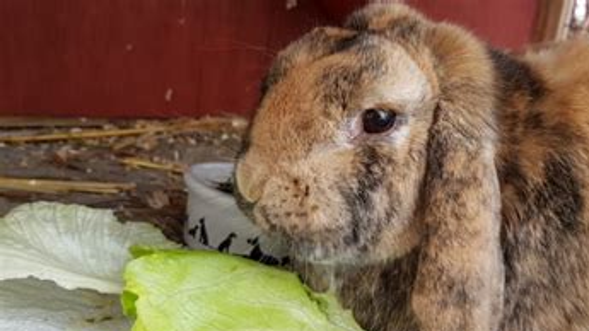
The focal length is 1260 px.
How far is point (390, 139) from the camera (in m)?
0.532
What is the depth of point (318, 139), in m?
0.516
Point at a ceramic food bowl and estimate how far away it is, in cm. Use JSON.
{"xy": [224, 217], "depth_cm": 65.5}
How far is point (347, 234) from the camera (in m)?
0.530
